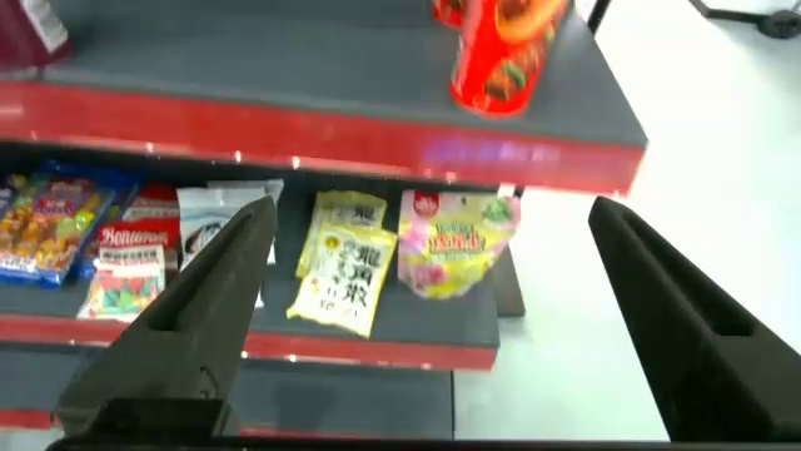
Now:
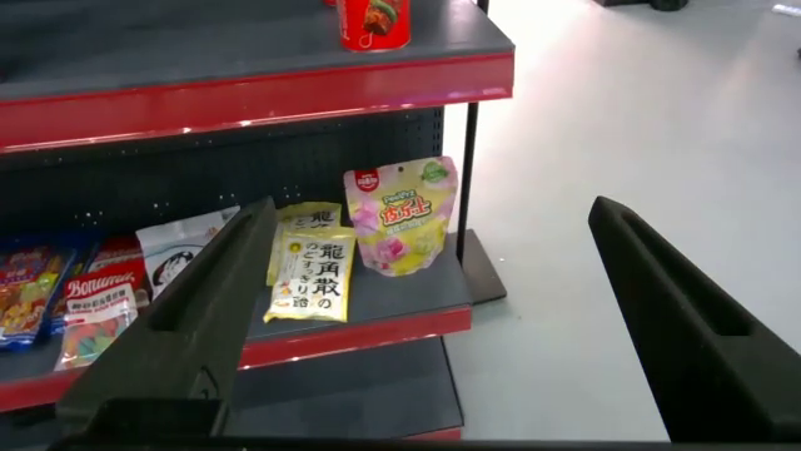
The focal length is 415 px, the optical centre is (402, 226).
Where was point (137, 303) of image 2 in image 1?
[166, 265]
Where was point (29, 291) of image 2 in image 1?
[65, 226]
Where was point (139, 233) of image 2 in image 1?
[180, 192]
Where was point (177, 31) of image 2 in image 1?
[265, 21]
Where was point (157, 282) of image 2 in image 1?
[188, 249]
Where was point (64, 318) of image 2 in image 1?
[94, 263]
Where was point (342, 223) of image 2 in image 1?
[383, 226]
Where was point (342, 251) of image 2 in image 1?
[378, 258]
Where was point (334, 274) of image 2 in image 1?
[366, 283]
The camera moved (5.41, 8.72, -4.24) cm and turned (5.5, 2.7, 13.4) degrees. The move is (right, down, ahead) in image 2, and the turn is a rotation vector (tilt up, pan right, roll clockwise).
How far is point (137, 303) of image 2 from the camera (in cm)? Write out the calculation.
In image 1: (166, 265)
Lens distortion: small
With the camera's turn undone = (166, 265) rotated by (-5.5, -2.7, -13.4) degrees = (156, 366)
Shift in y = 366 − 303 = 63 px
Pixels from centre = 366 − 226 = 140 px
Depth = (focal length × move down − pixels from centre × move ahead) / shift = (415 × 8.72 − 140 × (-4.24)) / 63 = (3618.8 − (-593.6)) / 63 = 4212.4 / 63 = 66.9 cm
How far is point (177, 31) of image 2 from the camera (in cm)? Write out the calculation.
In image 1: (265, 21)
Lens distortion: small
With the camera's turn undone = (265, 21) rotated by (-5.5, -2.7, -13.4) degrees = (210, 103)
Shift in y = 103 − 31 = 72 px
Pixels from centre = 103 − 226 = -123 px
Depth = (focal length × move down − pixels from centre × move ahead) / shift = (415 × 8.72 − (-123) × (-4.24)) / 72 = (3618.8 − 521.52) / 72 = 3097.28 / 72 = 43.0 cm
